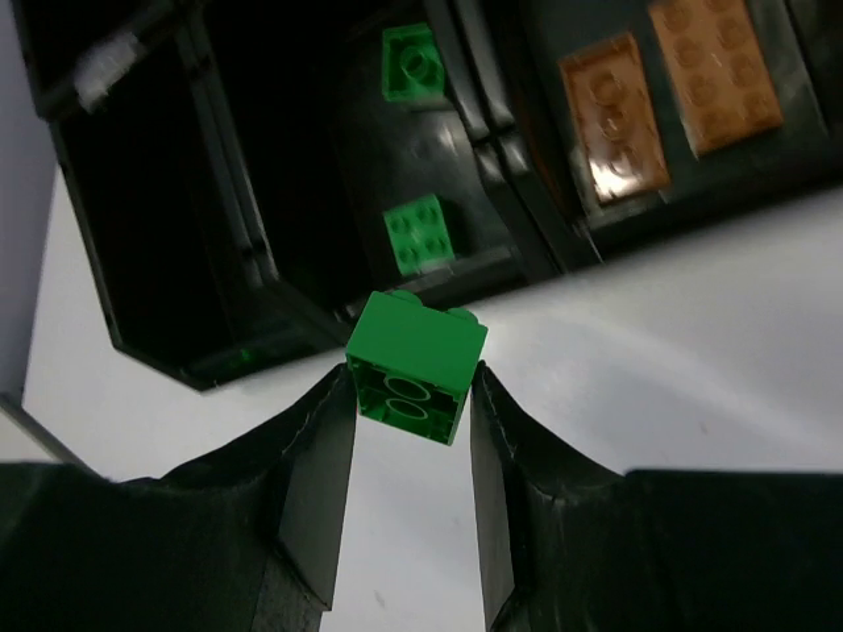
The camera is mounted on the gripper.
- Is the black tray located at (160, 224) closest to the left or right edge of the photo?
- Left
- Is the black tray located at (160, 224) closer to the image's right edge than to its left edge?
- No
